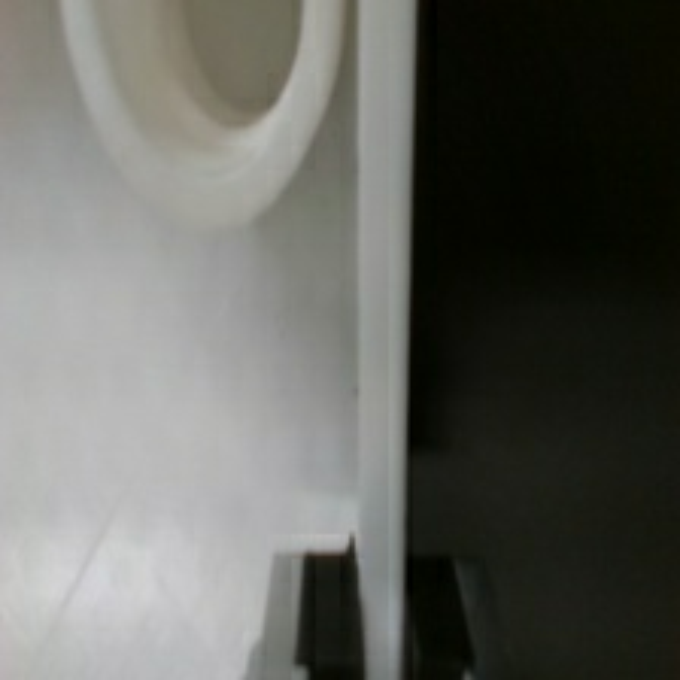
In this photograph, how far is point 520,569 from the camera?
11.8 cm
